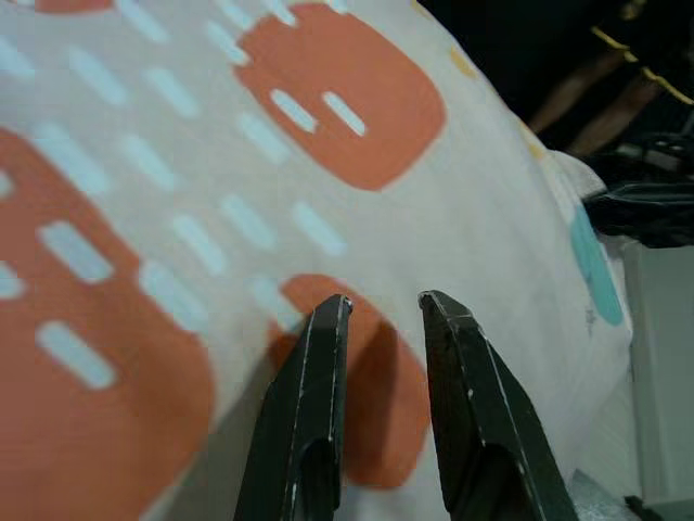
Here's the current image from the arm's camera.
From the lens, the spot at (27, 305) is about 0.08 m away.
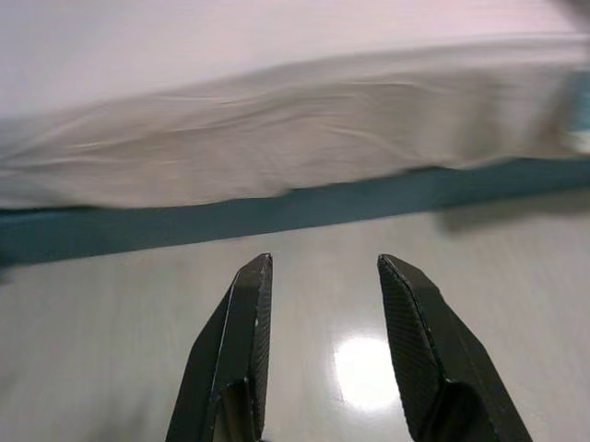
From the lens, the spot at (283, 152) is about 0.60 m away.
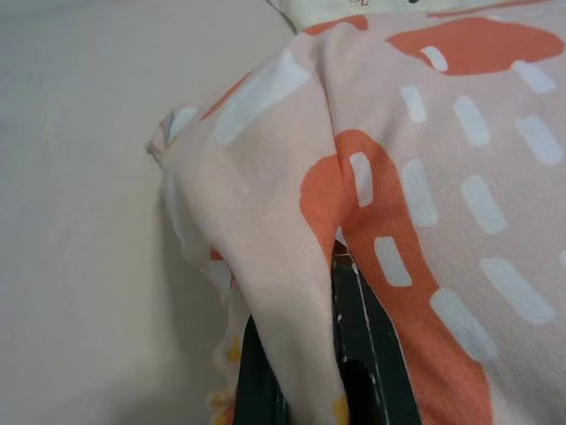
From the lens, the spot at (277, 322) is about 0.07 m away.
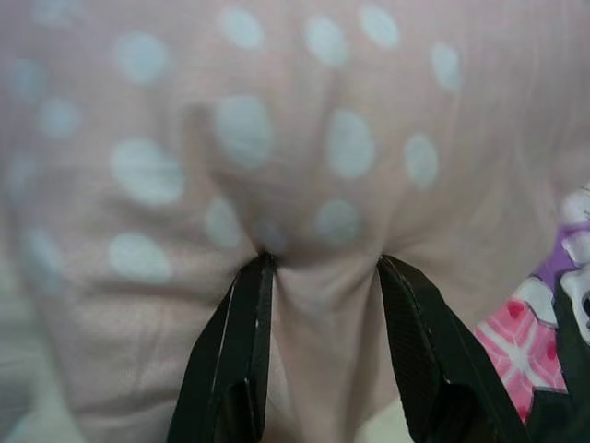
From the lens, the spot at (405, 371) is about 0.09 m away.
